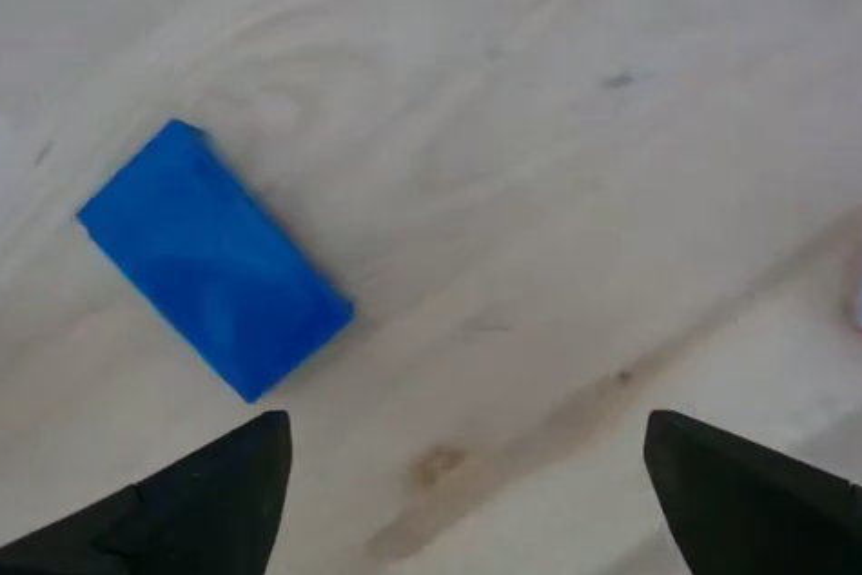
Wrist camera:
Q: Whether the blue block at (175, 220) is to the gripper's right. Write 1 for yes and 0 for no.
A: 0
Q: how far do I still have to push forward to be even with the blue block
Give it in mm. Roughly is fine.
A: 34mm
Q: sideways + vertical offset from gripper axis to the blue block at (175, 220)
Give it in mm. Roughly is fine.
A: left: 63mm; up: 33mm
